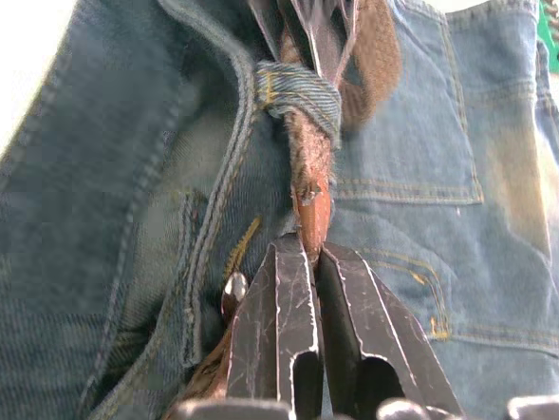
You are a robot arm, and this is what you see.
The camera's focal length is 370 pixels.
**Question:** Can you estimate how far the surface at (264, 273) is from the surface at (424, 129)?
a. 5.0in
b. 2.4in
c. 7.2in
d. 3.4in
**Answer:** c. 7.2in

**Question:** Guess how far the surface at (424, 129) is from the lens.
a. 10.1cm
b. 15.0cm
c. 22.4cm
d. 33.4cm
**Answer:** c. 22.4cm

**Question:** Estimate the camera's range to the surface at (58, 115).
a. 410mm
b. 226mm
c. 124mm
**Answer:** c. 124mm

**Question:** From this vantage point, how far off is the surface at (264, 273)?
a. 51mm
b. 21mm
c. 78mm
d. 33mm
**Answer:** c. 78mm

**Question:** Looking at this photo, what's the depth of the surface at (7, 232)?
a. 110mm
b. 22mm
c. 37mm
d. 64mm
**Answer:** a. 110mm

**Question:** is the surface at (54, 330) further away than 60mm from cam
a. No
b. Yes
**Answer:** b. Yes

